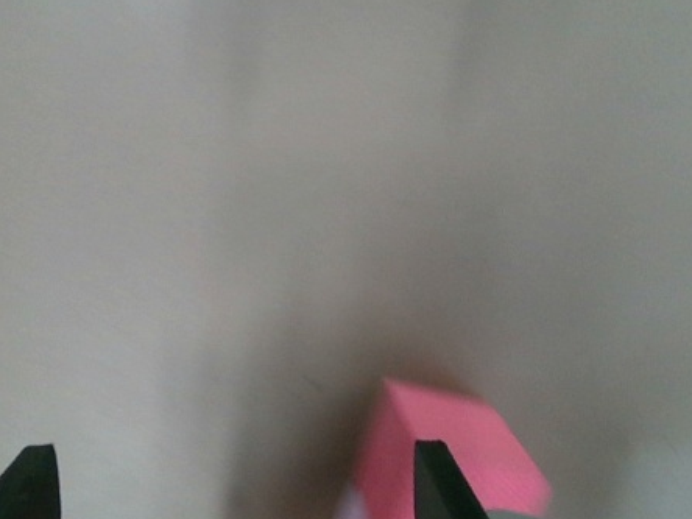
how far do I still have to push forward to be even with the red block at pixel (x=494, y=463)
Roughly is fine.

about 9 cm

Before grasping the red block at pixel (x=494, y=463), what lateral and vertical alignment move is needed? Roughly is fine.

10 cm right, 5 cm down

